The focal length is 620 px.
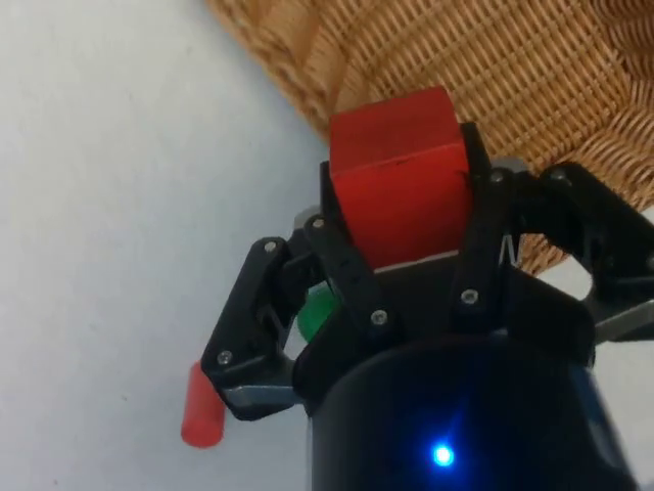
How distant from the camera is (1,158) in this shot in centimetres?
38.1

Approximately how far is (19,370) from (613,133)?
0.442 m

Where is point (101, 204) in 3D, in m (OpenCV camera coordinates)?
(-0.146, -0.034, 0.402)

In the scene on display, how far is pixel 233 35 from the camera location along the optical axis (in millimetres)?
298

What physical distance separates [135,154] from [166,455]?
0.266 m

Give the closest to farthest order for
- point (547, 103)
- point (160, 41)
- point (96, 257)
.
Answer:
1. point (160, 41)
2. point (547, 103)
3. point (96, 257)

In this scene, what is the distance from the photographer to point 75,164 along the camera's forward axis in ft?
1.268

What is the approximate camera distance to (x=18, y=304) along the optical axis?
43.4cm

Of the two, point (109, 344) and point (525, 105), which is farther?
point (109, 344)

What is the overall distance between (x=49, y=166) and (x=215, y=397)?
0.189 m

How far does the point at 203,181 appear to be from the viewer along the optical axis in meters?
0.400

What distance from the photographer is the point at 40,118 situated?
1.215 ft

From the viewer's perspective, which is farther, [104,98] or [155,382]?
[155,382]

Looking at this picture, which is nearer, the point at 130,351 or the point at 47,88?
the point at 47,88

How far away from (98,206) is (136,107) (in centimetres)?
7.2

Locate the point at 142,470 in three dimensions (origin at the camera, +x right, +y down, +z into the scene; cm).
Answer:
(-15.7, 18.0, 52.8)

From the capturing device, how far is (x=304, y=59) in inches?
12.54

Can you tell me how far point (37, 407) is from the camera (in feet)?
1.584

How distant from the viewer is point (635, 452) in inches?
22.58

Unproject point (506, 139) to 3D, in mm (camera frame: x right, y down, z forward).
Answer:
(111, -73, 391)

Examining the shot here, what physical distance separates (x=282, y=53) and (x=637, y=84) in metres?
0.220

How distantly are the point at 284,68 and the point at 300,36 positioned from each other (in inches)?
1.02

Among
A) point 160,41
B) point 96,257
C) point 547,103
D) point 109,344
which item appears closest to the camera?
point 160,41
